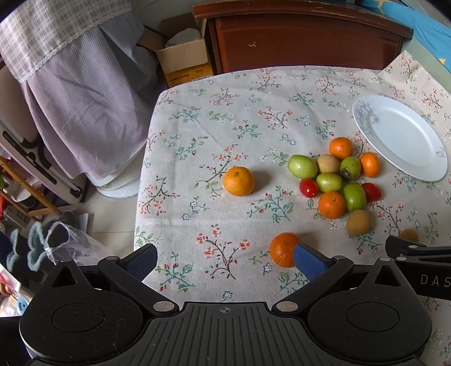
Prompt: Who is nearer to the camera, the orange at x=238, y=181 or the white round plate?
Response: the orange

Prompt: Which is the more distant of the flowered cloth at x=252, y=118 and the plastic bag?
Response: the plastic bag

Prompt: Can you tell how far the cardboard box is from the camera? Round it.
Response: 45 centimetres

